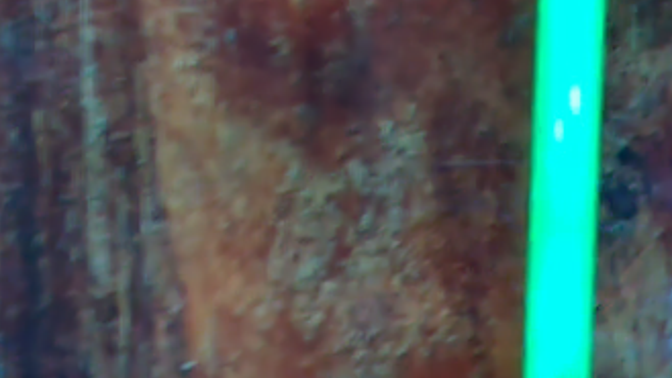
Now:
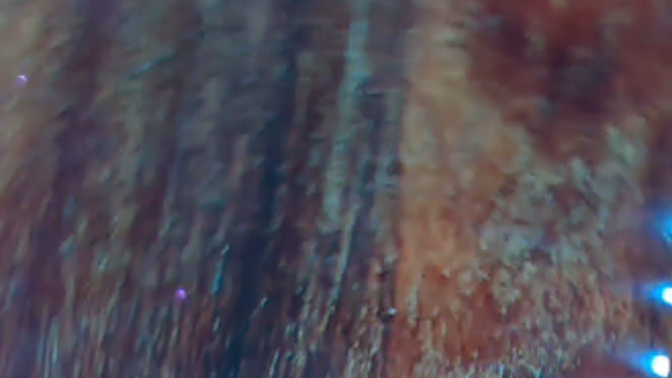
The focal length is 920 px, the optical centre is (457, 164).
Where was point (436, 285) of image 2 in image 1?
[230, 326]
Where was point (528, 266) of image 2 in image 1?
[325, 285]
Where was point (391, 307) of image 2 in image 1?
[186, 361]
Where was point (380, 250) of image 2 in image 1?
[163, 303]
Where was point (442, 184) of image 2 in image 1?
[213, 219]
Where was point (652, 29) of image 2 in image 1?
[404, 5]
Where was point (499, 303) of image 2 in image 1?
[302, 331]
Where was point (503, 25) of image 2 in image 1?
[242, 36]
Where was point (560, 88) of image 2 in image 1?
[318, 90]
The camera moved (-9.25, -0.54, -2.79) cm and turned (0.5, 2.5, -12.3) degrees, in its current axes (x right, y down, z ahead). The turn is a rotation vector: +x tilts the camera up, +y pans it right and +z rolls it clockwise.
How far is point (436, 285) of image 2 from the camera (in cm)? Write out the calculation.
In image 1: (230, 326)
Lens distortion: small
With the camera's turn undone = (230, 326) rotated by (-0.5, -2.5, 12.3) degrees = (156, 279)
Disparity in x = 156 - 436 = -280 px
Pixels from centre = 156 - 457 = -301 px
Depth = (focal length × move right - pixels from centre × move ahead) / disparity = (920 × (-9.25) - (-301) × (-2.79)) / (-280) = (-8510 - 839.79) / (-280) = -9349.79 / (-280) = 33.4 cm
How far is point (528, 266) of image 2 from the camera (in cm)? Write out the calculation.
In image 1: (325, 285)
Lens distortion: small
With the camera's turn undone = (325, 285) rotated by (-0.5, -2.5, 12.3) degrees = (260, 259)
Disparity in x = 260 - 528 = -268 px
Pixels from centre = 260 - 457 = -197 px
Depth = (focal length × move right - pixels from centre × move ahead) / disparity = (920 × (-9.25) - (-197) × (-2.79)) / (-268) = (-8510 - 549.63) / (-268) = -9059.63 / (-268) = 33.8 cm
